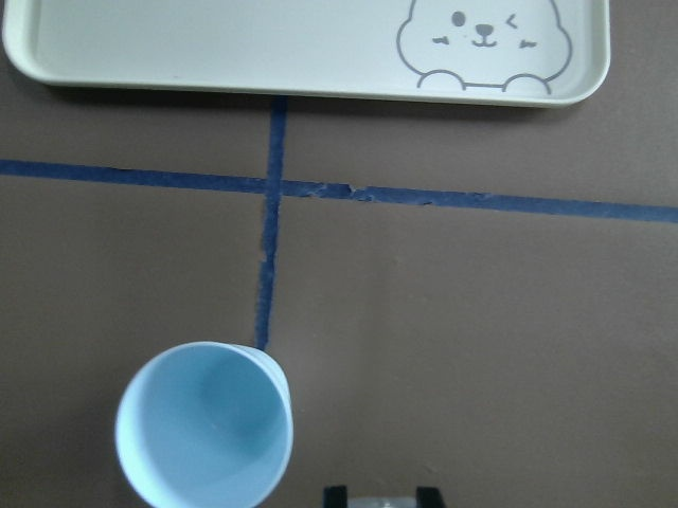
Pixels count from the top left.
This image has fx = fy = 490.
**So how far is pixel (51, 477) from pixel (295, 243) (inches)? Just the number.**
7.9

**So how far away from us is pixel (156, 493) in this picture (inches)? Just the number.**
8.4

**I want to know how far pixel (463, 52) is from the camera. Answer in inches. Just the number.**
12.4

